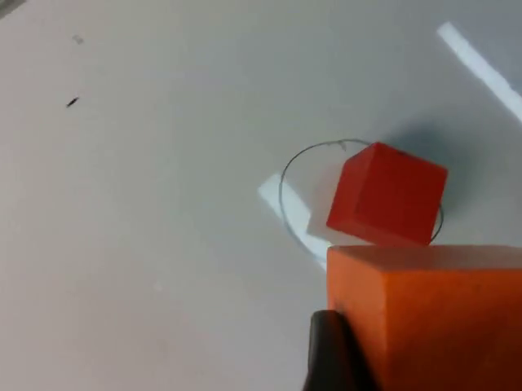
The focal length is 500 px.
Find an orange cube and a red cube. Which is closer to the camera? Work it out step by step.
Orange cube: at (431, 318), depth: about 9.0 cm
Red cube: at (387, 196), depth: about 29.4 cm
Comparison: 9.0 < 29.4
Answer: orange cube
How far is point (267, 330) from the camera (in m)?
0.325
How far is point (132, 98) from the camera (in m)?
0.337
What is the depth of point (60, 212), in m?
0.316
